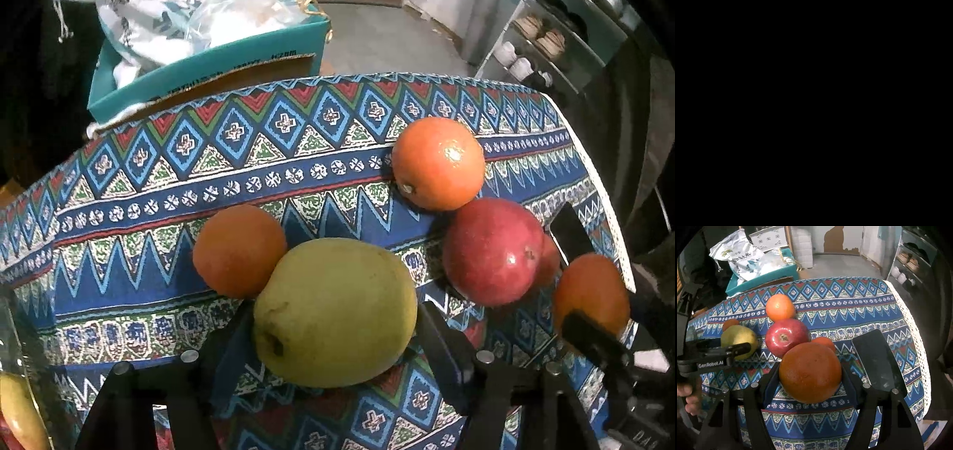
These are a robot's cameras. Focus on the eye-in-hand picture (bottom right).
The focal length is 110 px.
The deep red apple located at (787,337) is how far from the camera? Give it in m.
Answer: 0.148m
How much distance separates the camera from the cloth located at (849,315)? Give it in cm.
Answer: 22.1cm
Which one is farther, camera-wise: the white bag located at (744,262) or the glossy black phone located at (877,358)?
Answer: The white bag
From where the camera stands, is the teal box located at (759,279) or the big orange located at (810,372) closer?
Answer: The big orange
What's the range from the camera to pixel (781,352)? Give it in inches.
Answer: 5.9in
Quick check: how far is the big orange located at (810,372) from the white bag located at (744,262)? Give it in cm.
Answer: 55.2cm
